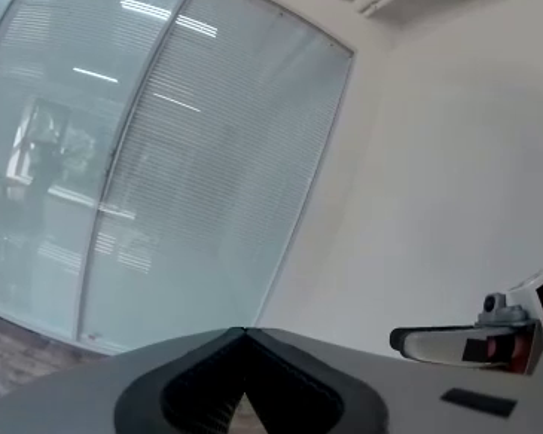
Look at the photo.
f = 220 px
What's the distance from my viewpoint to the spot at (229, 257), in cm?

129.2 cm

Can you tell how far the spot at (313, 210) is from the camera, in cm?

141.6 cm

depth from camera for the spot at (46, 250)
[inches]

34.6 in

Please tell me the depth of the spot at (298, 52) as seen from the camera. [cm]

122.5 cm

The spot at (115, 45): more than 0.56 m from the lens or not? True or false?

True

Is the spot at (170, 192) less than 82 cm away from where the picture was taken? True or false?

False

